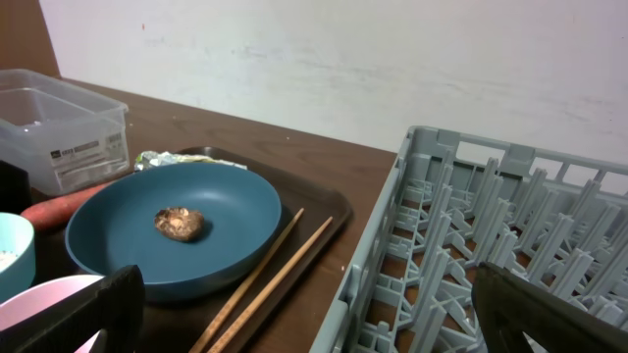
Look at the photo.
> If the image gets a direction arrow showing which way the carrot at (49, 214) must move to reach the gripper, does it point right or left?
right
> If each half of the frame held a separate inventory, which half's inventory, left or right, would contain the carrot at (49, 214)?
left
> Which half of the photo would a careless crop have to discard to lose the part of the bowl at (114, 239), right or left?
left
